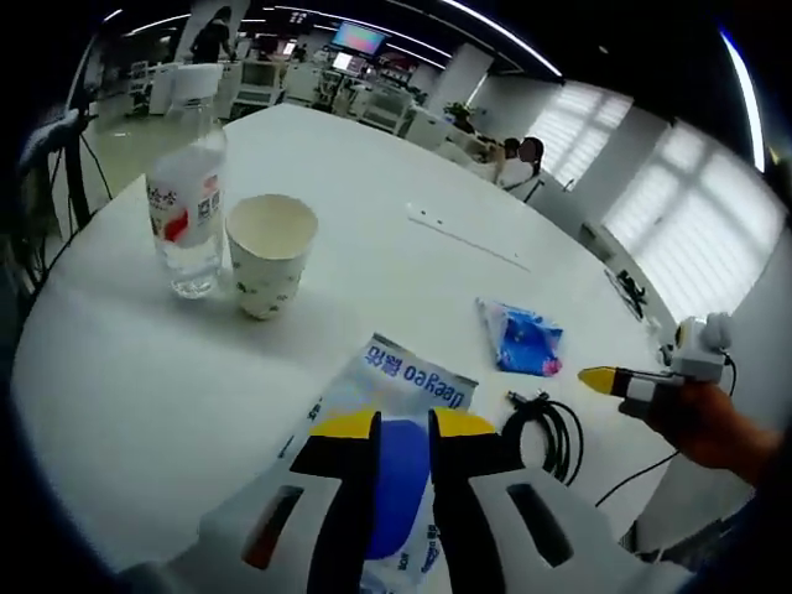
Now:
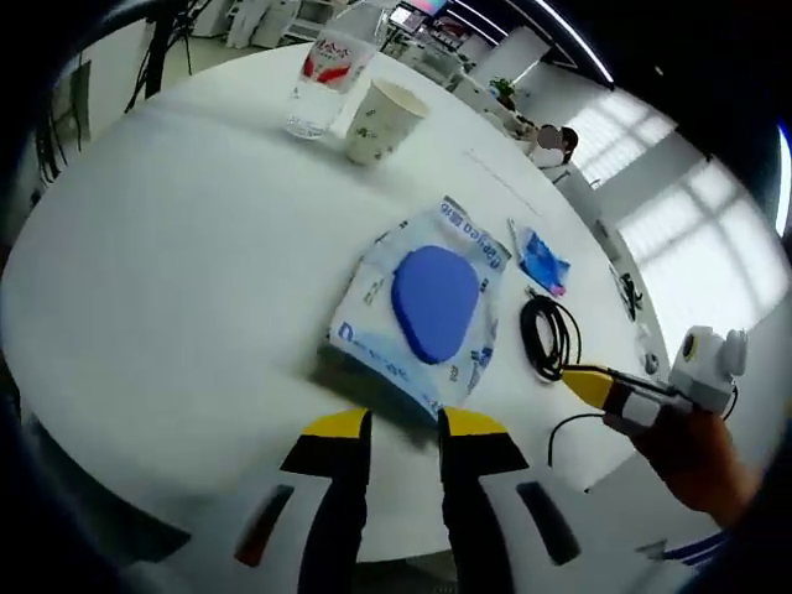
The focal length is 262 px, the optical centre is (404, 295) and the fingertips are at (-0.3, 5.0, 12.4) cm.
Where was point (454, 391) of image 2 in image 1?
[406, 577]
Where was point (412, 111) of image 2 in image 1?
[282, 257]
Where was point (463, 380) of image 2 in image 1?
[415, 566]
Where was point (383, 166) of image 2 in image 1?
[292, 306]
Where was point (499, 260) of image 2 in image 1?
[461, 396]
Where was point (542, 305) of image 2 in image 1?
[530, 411]
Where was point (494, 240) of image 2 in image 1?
[450, 374]
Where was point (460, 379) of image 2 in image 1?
[411, 566]
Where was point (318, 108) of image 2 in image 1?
[190, 261]
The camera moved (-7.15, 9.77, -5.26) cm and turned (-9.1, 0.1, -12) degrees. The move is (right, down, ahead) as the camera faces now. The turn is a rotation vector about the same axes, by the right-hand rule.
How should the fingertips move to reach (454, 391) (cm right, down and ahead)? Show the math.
Same point in image 1: (406, 577)
Lens distortion: too large to triangulate
Depth by eye ≈ 17.5 cm
Right of the camera ≈ 3.6 cm
Down from the camera ≈ 6.8 cm
Offset = (right, down, depth) − fingertips = (3.6, 6.8, 17.5) − (-0.3, 5.0, 12.4) = (3.9, 1.8, 5.1) cm
Between the fingers? no
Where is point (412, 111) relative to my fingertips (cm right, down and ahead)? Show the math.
Same point in image 1: (282, 257)
Lens distortion: too large to triangulate
Depth by eye ≈ 18.5 cm
Right of the camera ≈ 0.7 cm
Down from the camera ≈ -15.7 cm
Offset = (right, down, depth) − fingertips = (0.7, -15.7, 18.5) − (-0.3, 5.0, 12.4) = (1.0, -20.7, 6.1) cm
Between the fingers? no
